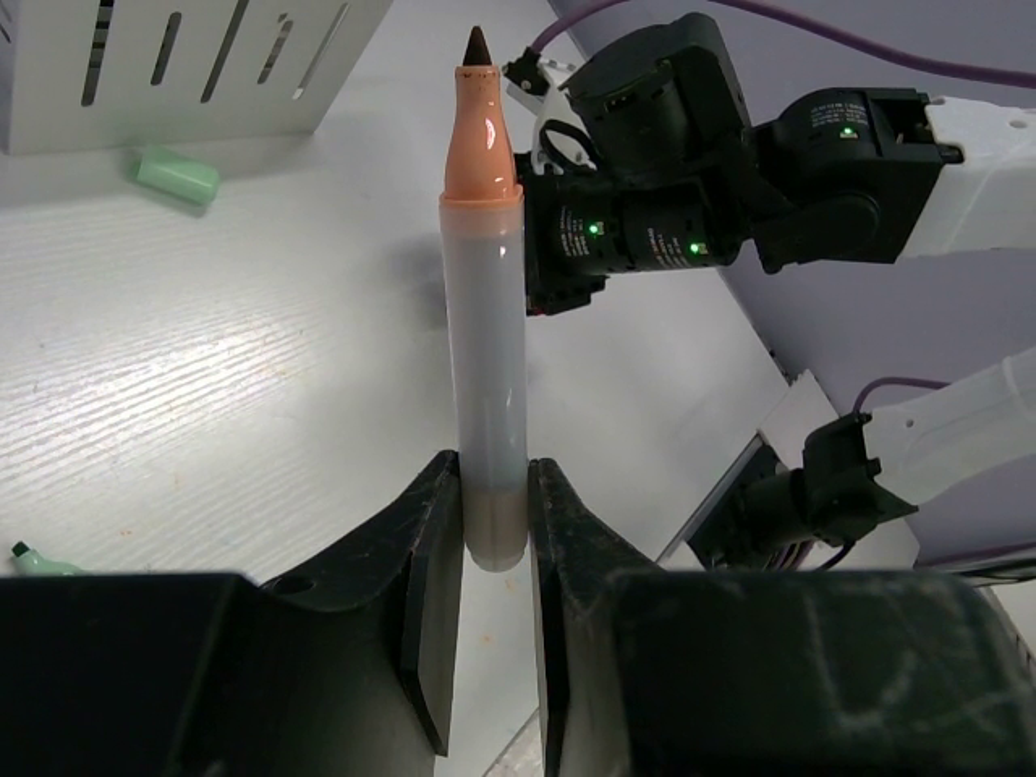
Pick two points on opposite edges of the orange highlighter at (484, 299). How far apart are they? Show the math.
True span ≈ 1.3 cm
Endpoints: (447, 300), (523, 298)
Apparent span = √((523 − 447)² + (300 − 298)²) = 76 px
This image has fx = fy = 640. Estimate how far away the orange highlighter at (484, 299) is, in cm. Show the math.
Distance from the camera = focal length × true span / apparent span = 640 × 1.3 / 76 = 10.9 cm
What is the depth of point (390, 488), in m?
0.38
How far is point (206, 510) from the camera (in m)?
0.31
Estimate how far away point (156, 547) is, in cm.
29.1
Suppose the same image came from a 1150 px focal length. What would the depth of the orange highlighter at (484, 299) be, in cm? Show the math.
Distance from the camera = focal length × true span / apparent span = 1150 × 1.3 / 76 = 19.7 cm
